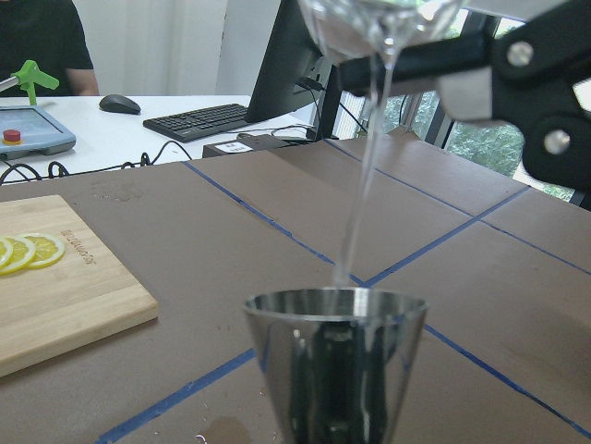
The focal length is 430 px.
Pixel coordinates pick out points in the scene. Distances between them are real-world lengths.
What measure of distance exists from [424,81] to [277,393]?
0.276ft

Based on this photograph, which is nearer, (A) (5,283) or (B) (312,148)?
(A) (5,283)

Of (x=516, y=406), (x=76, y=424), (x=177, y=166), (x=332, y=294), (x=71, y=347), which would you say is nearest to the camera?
(x=332, y=294)

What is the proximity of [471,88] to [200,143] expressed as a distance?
109.4 cm

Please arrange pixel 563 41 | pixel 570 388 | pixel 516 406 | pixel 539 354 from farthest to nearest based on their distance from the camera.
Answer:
pixel 539 354
pixel 570 388
pixel 516 406
pixel 563 41

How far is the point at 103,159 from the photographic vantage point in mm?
925

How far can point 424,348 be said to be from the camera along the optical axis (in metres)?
0.46

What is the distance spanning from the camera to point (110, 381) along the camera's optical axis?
340 millimetres

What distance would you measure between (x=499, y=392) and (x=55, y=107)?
1.19 meters

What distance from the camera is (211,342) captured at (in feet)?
1.31

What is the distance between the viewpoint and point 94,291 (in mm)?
398

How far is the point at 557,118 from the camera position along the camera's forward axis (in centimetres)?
8.7

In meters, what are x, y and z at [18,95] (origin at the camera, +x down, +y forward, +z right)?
(-0.339, 1.127, -0.733)

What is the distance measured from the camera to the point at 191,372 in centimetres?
36.6

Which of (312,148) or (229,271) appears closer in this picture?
(229,271)

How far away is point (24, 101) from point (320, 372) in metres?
1.28

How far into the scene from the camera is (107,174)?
2.115 feet

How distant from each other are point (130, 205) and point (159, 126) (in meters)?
0.62

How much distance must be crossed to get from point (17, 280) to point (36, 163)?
0.55m

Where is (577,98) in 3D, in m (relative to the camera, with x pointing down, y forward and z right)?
(-0.025, 0.086, 0.057)

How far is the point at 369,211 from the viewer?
2.454 feet

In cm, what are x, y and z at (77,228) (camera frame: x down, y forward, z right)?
(0.4, 47.9, -24.4)

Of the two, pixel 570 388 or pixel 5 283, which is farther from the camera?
pixel 570 388
